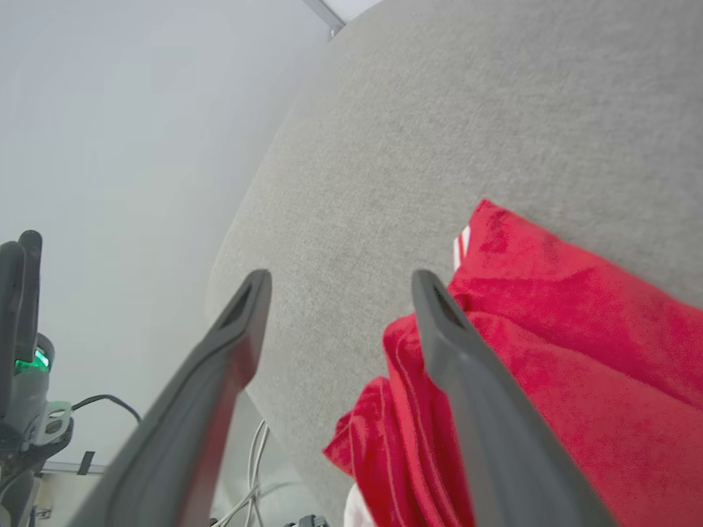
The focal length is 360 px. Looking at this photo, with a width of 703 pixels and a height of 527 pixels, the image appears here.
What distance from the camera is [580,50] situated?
204 mm

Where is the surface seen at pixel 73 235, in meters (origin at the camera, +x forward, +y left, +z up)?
(0.652, 0.529, 0.054)

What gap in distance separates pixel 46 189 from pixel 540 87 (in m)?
0.77

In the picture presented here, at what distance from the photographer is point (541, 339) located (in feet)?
0.47

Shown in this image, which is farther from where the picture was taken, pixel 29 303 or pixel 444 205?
pixel 444 205

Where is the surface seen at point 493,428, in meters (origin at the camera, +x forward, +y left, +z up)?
(0.066, -0.026, -0.030)

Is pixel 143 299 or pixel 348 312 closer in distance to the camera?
pixel 348 312

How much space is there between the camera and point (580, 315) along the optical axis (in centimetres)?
14.1

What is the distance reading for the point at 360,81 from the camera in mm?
387

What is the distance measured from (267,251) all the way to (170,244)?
1.540 ft

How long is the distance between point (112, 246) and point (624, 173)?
31.57 inches

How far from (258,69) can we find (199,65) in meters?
0.13

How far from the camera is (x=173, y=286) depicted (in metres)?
0.78

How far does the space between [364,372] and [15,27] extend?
781 mm

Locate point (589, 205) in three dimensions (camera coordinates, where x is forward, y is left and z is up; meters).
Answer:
(0.168, -0.110, 0.027)

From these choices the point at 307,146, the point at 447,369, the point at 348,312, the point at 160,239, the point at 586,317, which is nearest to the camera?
the point at 447,369

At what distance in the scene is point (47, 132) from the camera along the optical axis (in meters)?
0.59

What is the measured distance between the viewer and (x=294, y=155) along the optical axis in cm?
44.2

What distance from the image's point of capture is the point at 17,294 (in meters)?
0.16

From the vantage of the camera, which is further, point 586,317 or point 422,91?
point 422,91

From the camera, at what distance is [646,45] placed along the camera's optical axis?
0.18 m

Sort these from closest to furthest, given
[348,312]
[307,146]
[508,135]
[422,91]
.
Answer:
[508,135]
[348,312]
[422,91]
[307,146]

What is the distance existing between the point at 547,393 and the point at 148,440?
0.13 metres
